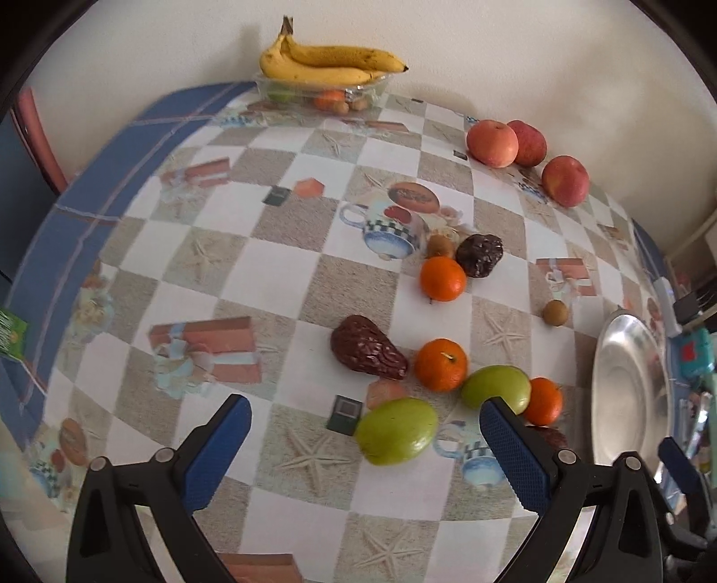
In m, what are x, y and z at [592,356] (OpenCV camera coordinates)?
(0.244, 0.044, 0.215)

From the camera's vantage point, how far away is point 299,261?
21.0 centimetres

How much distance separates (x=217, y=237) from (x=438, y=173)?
237mm

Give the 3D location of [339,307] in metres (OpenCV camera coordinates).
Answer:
(-0.017, -0.006, 0.199)

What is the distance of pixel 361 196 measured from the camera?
0.796ft

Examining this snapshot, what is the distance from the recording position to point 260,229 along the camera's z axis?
21.7 centimetres

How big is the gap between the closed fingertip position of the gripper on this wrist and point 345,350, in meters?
0.038

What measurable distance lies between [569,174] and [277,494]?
0.469 m

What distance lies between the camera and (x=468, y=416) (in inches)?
7.08

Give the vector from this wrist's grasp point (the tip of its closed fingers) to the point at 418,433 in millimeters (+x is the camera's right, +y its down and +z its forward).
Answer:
(31, 30, 10)

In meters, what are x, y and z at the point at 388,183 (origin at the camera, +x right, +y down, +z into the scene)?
(0.026, -0.132, 0.253)

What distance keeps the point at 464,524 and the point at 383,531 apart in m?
0.061

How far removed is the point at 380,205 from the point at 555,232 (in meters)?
0.219

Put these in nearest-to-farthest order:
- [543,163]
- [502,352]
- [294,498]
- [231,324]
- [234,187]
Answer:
[294,498] → [231,324] → [502,352] → [234,187] → [543,163]

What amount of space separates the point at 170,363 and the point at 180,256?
0.312 feet

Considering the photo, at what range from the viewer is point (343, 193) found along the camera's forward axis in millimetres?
242

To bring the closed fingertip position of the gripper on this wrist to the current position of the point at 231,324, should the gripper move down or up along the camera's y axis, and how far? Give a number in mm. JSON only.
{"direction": "up", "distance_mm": 28}

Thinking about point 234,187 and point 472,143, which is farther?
point 472,143

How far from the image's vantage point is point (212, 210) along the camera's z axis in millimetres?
219

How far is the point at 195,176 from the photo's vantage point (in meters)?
0.232

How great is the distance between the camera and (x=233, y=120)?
28.4 centimetres

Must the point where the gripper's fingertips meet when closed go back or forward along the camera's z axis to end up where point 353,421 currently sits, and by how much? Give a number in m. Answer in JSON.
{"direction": "forward", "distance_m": 0.039}

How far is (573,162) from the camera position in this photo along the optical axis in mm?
257

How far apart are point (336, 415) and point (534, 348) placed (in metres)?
0.177

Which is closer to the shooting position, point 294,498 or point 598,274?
point 294,498

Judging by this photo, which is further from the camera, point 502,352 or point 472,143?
point 472,143

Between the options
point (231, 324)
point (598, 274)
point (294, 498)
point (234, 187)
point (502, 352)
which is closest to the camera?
point (294, 498)
